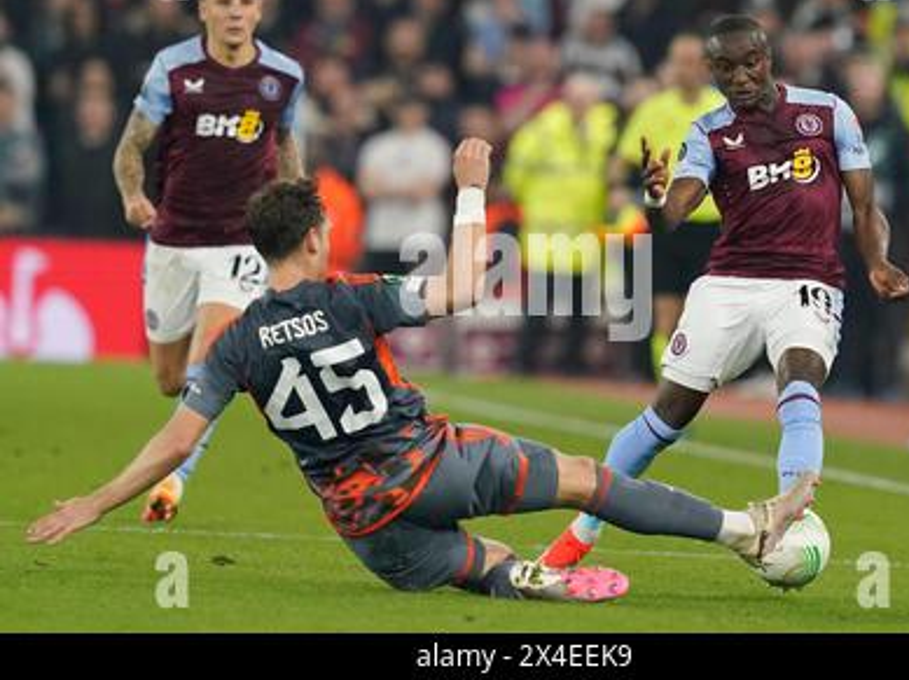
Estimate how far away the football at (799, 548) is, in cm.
996.9
